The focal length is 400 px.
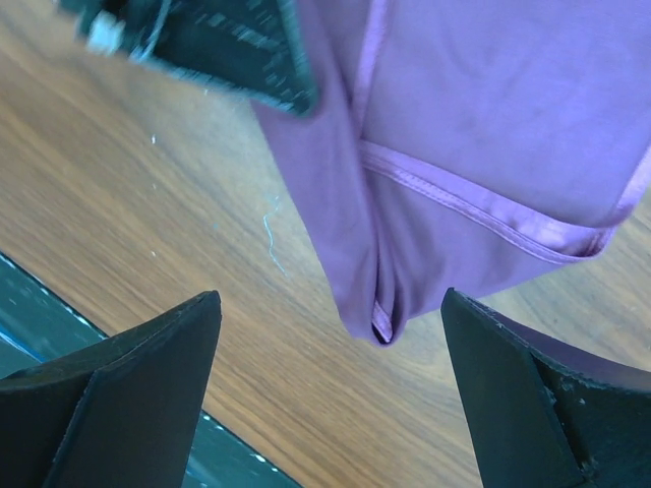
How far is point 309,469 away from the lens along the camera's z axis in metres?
0.330

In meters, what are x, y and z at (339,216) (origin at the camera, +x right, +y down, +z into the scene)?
(0.003, -0.019, 0.218)

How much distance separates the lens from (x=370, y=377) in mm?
288

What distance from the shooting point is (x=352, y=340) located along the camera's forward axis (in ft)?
0.916

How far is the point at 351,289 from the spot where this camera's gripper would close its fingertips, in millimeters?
86

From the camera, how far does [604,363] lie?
8.1 cm

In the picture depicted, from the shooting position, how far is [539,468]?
0.080 meters

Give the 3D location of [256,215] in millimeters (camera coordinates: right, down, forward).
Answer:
(-49, -23, 257)

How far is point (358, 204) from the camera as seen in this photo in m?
0.208

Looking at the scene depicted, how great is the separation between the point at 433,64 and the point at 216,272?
188 millimetres

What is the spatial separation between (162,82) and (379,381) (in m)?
0.243

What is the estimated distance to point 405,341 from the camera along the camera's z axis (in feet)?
0.897

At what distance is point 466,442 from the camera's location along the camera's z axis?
297 millimetres

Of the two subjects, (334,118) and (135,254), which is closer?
(334,118)

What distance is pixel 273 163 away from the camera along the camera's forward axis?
24.3cm

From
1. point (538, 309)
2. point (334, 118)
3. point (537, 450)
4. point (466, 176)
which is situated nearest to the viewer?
point (537, 450)

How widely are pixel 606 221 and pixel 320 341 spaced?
0.632ft

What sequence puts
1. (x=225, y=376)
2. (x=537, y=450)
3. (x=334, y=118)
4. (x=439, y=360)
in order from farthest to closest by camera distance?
(x=225, y=376) → (x=439, y=360) → (x=334, y=118) → (x=537, y=450)

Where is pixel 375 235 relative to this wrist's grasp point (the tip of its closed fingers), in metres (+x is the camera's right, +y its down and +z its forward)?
(0.023, -0.026, 0.061)

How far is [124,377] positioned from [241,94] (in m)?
0.130

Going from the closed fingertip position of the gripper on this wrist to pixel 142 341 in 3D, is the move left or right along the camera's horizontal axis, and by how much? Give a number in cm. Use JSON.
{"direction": "left", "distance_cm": 4.4}

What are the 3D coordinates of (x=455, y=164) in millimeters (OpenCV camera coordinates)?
(69, -49, 228)

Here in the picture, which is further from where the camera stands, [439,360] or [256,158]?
[439,360]

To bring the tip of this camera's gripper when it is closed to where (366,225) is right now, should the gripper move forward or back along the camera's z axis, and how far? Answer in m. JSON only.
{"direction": "forward", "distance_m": 0.059}

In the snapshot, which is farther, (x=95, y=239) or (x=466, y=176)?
(x=95, y=239)

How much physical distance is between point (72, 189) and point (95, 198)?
0.055 ft

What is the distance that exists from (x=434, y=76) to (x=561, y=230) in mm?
107
